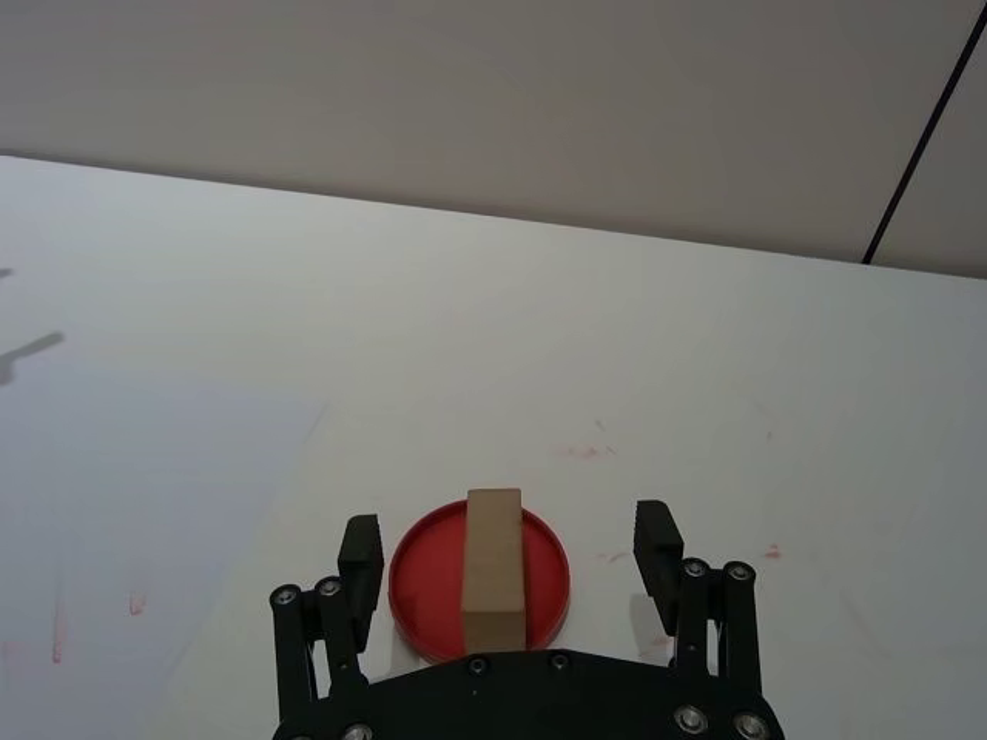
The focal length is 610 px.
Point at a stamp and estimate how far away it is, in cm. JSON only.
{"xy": [494, 563], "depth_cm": 17.6}
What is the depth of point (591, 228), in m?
0.402
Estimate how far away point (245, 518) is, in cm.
23.9
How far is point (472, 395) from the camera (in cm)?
29.3
